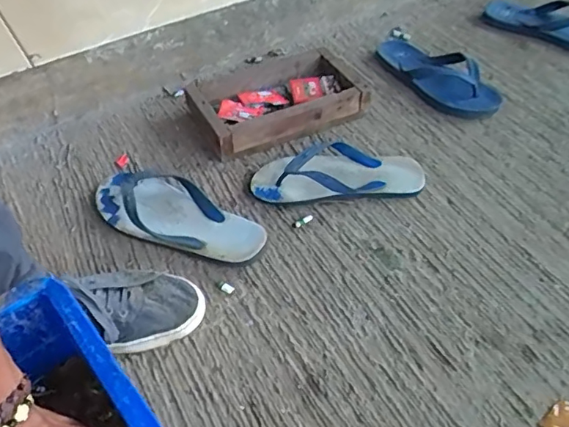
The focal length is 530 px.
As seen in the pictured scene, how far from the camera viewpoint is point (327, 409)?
1.859ft

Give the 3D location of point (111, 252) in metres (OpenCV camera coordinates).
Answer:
(-0.232, 0.053, 0.712)

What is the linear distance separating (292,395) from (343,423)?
6.1cm

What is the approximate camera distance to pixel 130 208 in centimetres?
70.3

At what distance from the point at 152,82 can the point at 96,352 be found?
648 mm

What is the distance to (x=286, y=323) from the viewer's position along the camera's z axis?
637 mm

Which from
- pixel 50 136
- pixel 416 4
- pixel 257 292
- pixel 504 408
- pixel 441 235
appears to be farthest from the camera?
pixel 416 4

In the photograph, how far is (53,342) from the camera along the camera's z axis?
0.473 m

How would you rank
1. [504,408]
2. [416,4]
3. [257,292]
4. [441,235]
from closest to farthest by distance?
[504,408] < [257,292] < [441,235] < [416,4]

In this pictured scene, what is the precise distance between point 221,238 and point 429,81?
1.574ft

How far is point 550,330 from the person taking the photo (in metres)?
0.629

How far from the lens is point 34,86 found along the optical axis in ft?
2.705

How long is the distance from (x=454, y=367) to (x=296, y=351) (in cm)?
18.0

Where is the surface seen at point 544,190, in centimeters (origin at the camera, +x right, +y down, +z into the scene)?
(39.3, -3.5, 80.0)

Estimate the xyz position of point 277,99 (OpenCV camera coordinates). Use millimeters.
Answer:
(-12, -194, 900)

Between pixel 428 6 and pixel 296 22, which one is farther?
pixel 428 6

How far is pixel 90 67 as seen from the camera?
0.881m

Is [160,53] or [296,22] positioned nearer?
[160,53]

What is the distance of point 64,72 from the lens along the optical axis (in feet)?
2.857

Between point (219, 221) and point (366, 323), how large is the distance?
24.4cm

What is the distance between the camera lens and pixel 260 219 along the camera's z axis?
2.453 ft

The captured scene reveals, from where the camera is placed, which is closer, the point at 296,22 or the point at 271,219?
the point at 271,219

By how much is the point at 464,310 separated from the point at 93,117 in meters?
0.665
